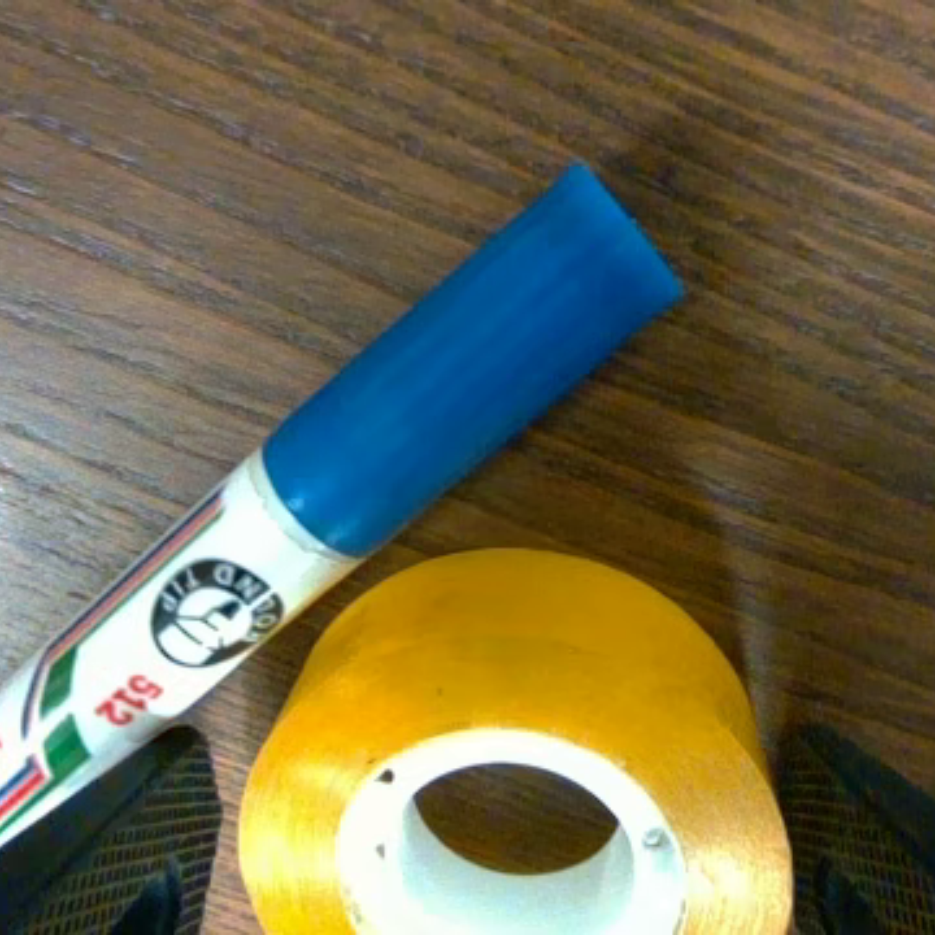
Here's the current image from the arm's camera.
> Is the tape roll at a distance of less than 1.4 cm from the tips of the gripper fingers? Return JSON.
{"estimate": false}
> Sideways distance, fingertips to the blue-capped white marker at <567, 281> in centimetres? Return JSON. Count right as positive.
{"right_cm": 0.6}
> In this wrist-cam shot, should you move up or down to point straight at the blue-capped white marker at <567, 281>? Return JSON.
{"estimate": "up"}
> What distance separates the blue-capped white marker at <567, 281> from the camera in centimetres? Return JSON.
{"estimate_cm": 6.9}
